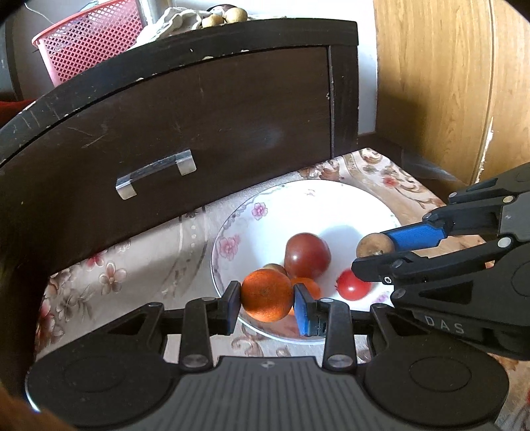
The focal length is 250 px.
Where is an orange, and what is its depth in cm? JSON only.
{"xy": [267, 297], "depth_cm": 13.8}
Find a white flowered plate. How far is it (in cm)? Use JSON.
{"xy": [339, 213], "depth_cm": 26.6}
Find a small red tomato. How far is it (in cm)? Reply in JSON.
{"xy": [350, 287], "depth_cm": 18.9}
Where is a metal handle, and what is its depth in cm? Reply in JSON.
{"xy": [185, 162], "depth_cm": 24.2}
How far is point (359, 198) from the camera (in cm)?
25.5
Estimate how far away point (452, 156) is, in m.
0.55
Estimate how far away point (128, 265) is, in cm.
26.7
